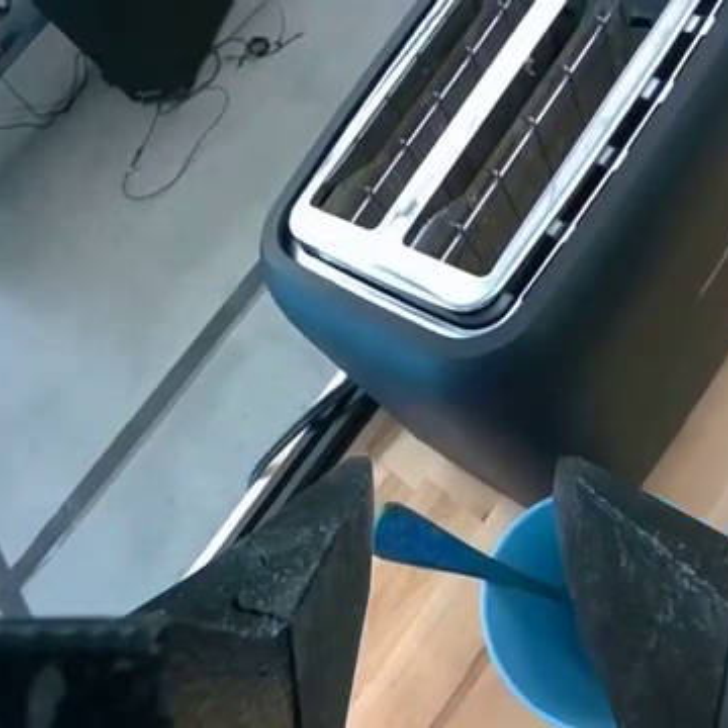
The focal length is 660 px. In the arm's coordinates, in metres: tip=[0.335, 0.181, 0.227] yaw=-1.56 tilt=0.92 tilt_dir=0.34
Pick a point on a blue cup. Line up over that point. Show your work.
Blue cup: at (563, 646)
Spot straight below the gripper: (633, 640)
Error right in the picture ≈ -0.020 m
Error up in the picture ≈ -0.007 m
Picture right, in the arm's axes = (cos(yaw), sin(yaw)) = (cos(-1.56), sin(-1.56)) = (0.011, -1.000)
Picture up, in the arm's axes = (-sin(yaw), cos(yaw)) = (1.000, 0.011)
Move = error right × picture right + error up × picture up = -0.020 × (0.011, -1.000) + (-0.007) × (1.000, 0.011) = (-0.007, 0.020) m
Goal = tip + move = (0.335, 0.181) + (-0.007, 0.020) = (0.328, 0.201) m
Distance to move = √((-0.007)² + 0.020²) = 0.021 m
Lined up before the move (within 0.02 m)? 0.021 ≥ 0.02, so no
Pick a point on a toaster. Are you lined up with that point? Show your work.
Toaster: at (563, 225)
Spot straight below the gripper: (633, 640)
Error right in the picture ≈ 0.016 m, after correcting for the viewing angle (in raw pixels, the point is left of the landing spot)
Error up in the picture ≈ 0.094 m
Picture right, in the arm's axes = (cos(yaw), sin(yaw)) = (cos(-1.56), sin(-1.56)) = (0.011, -1.000)
Picture up, in the arm's axes = (-sin(yaw), cos(yaw)) = (1.000, 0.011)
Move = error right × picture right + error up × picture up = 0.016 × (0.011, -1.000) + 0.094 × (1.000, 0.011) = (0.094, -0.015) m
Goal = tip + move = (0.335, 0.181) + (0.094, -0.015) = (0.429, 0.166) m
Distance to move = √(0.094² + (-0.015)²) = 0.095 m
Lined up (within 0.02 m)? 0.095 ≥ 0.02, so no
